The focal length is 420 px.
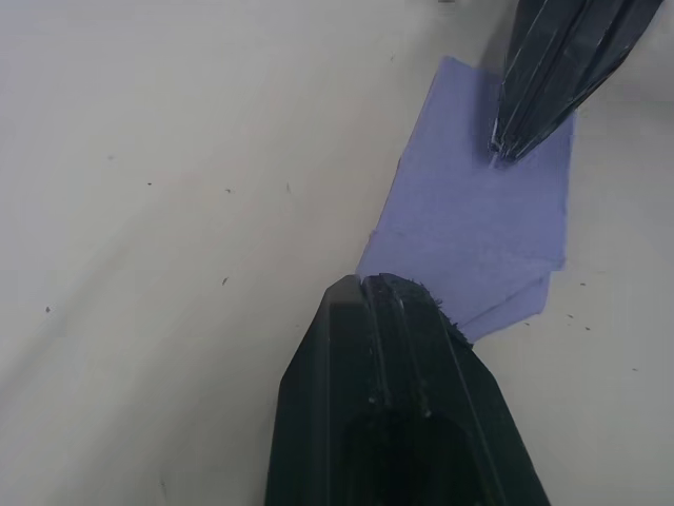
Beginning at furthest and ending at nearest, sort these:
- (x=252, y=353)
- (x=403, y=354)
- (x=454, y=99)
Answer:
(x=454, y=99)
(x=252, y=353)
(x=403, y=354)

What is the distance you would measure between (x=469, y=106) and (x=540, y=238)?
49 millimetres

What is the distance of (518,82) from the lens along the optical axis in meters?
0.105

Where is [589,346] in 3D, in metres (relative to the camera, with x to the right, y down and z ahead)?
(0.061, 0.023, 0.099)

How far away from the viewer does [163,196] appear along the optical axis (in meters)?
0.112

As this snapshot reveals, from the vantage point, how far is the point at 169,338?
0.093 meters

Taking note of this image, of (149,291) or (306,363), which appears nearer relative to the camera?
(306,363)

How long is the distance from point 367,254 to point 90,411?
2.79 inches

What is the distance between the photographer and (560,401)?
9.3 cm

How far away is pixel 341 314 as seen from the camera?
7.0 cm

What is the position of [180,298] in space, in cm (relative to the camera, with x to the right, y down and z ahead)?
(-3.7, 1.1, 9.8)

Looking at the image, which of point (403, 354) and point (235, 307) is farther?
point (235, 307)

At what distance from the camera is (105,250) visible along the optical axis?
4.09 inches

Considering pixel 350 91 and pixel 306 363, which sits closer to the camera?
pixel 306 363

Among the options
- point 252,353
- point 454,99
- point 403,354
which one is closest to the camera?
point 403,354

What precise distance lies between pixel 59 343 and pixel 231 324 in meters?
0.039

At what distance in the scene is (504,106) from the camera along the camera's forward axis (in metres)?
0.108

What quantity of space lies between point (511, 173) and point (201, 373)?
0.320 feet

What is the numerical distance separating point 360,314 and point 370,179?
0.057 meters

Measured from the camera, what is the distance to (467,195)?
11.4 cm

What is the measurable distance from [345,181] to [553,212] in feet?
0.189

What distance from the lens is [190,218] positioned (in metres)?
0.109

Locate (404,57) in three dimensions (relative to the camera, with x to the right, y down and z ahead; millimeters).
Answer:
(23, -66, 141)
